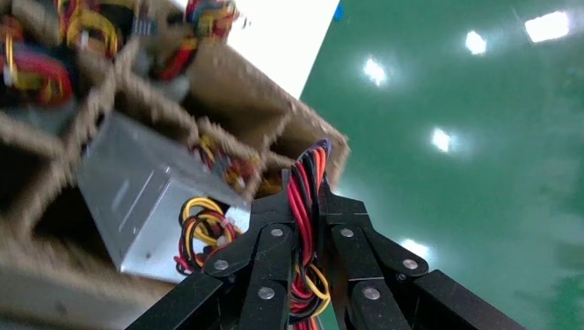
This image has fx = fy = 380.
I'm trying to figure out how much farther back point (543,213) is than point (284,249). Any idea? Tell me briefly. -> Point (543,213) is 2.65 meters farther back.
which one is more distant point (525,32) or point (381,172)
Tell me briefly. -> Point (525,32) sits farther back.
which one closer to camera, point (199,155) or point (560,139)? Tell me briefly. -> That's point (199,155).
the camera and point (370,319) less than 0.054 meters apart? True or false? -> False.
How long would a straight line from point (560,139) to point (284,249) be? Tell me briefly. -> 3.45 meters
